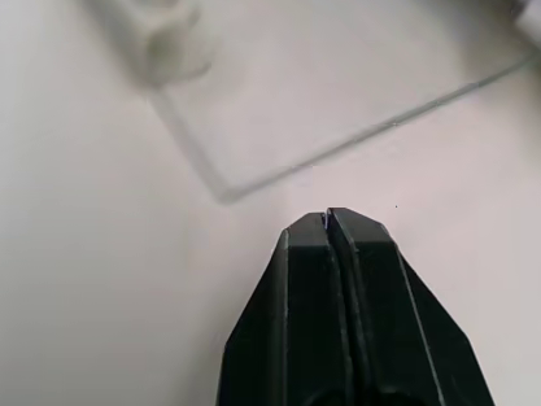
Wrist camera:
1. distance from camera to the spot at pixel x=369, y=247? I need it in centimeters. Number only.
7.4
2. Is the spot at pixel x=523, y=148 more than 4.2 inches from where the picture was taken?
Yes
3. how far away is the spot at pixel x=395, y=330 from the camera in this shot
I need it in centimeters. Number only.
6.3
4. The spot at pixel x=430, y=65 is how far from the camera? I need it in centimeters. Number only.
18.5
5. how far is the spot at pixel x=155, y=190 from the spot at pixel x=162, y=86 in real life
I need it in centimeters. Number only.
3.9
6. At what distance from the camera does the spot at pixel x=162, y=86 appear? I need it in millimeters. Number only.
163
